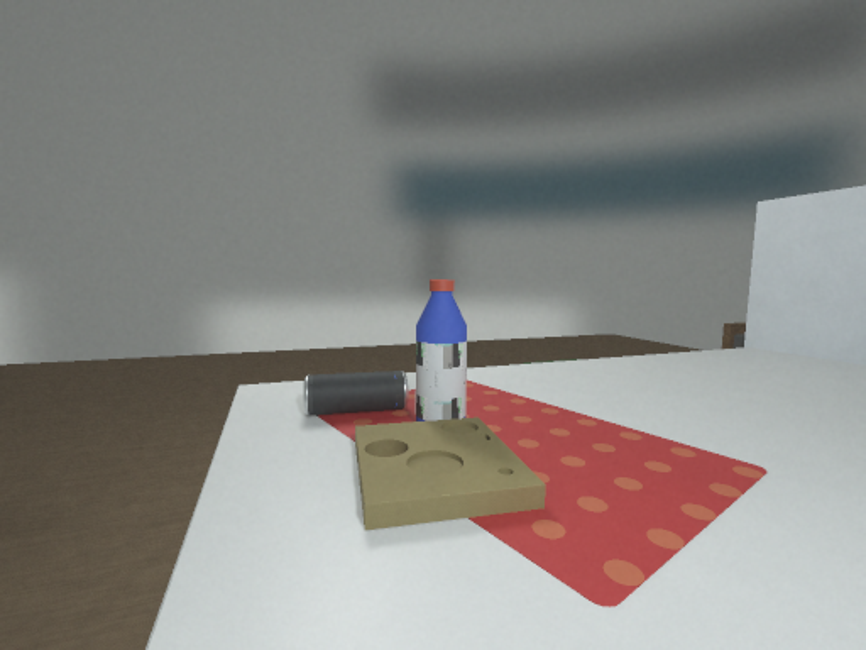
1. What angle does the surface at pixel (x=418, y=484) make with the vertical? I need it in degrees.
roughly 89°
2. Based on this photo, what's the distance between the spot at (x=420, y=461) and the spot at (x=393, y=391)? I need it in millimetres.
roughly 176 millimetres
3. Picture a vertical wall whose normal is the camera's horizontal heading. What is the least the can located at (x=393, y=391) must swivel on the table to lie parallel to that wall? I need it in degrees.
roughly 13°
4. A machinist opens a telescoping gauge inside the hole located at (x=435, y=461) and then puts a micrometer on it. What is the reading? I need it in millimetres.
roughly 50 millimetres
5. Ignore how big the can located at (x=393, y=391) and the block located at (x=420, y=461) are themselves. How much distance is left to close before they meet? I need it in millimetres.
roughly 84 millimetres
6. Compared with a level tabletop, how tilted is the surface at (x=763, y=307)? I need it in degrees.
roughly 90°
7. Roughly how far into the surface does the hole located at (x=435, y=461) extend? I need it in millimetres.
roughly 5 millimetres
